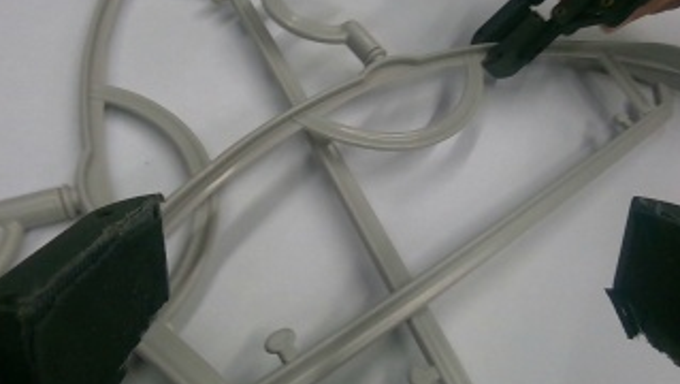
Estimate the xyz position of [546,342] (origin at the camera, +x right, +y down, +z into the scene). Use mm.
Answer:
(87, 63, 193)

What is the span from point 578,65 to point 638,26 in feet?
0.316

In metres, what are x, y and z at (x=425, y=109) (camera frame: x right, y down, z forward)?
(0.049, -0.047, 0.262)

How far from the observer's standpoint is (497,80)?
28.9 cm

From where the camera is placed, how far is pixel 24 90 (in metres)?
0.218

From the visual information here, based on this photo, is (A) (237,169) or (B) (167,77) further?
(B) (167,77)

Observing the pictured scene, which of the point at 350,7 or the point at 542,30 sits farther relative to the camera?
the point at 350,7

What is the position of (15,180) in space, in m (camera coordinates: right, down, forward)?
(-0.133, -0.005, 0.192)

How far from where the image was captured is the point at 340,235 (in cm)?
20.3

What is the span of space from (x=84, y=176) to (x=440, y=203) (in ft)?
0.511

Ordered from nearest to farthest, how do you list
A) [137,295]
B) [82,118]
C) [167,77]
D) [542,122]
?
[137,295] → [82,118] → [167,77] → [542,122]

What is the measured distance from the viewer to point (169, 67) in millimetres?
244

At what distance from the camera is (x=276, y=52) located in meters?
0.250

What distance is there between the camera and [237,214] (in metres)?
0.200

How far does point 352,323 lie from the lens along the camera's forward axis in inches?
7.04

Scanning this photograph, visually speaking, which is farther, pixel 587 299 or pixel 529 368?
pixel 587 299

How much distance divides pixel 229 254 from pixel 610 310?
0.171 m

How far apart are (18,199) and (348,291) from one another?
12.9cm

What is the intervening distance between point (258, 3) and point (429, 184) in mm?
163

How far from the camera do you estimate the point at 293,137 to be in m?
0.231

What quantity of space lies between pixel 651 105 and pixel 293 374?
29.1cm

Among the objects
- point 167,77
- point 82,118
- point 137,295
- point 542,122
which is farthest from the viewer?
point 542,122

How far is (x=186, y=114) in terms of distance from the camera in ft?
0.746
